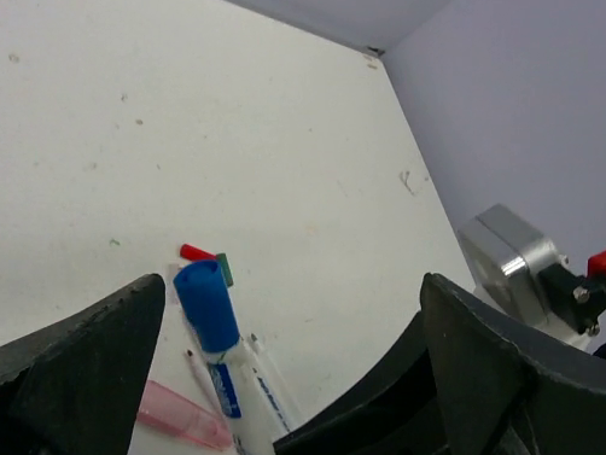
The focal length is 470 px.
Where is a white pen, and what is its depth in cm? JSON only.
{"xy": [200, 286], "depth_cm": 15.7}
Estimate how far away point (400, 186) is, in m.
0.74
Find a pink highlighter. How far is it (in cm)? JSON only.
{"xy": [165, 412], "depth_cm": 33.7}
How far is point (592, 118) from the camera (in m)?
0.71
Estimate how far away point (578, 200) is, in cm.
72.7
